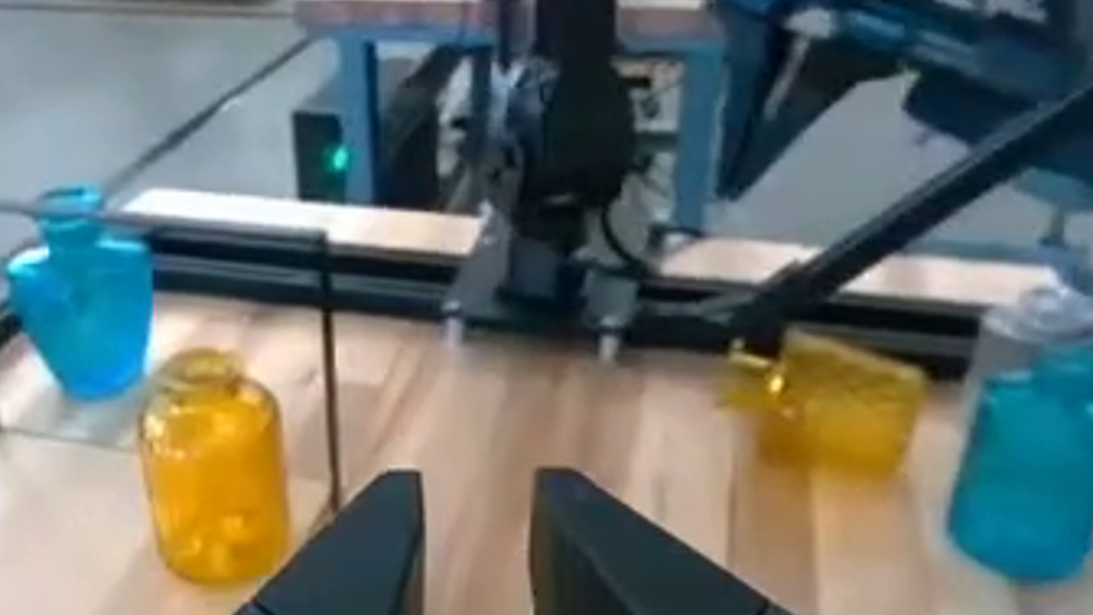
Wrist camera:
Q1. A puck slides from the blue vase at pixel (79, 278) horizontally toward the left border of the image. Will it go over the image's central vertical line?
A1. No

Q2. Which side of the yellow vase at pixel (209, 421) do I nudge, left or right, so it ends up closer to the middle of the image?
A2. Left

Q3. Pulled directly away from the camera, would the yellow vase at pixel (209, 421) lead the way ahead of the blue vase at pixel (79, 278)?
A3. No

